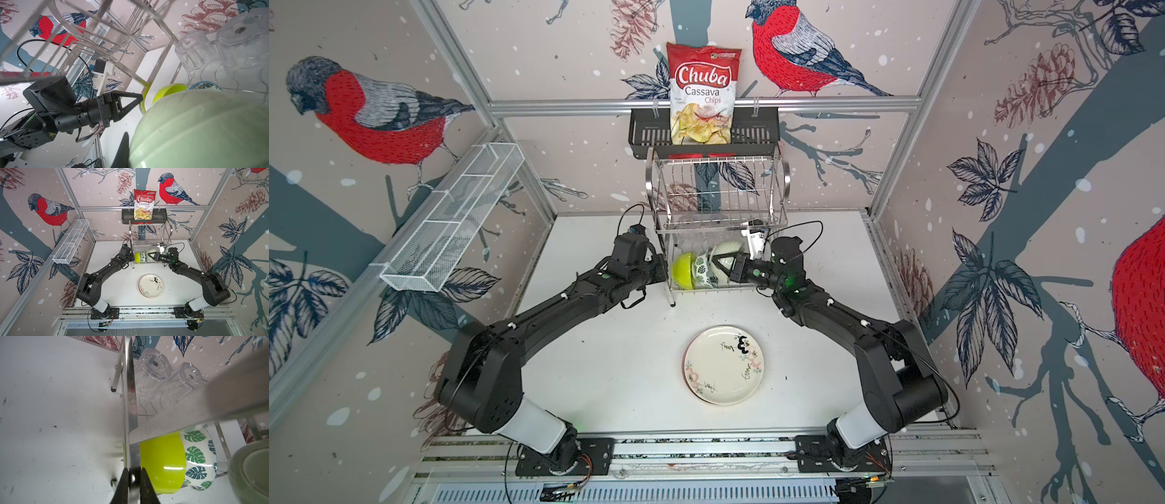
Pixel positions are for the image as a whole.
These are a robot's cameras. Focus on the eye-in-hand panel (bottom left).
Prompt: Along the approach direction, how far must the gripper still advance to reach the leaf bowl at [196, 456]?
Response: 2.8 cm.

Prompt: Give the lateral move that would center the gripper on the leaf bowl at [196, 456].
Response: Right by 8.4 cm.

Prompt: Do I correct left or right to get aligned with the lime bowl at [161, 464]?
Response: Right.

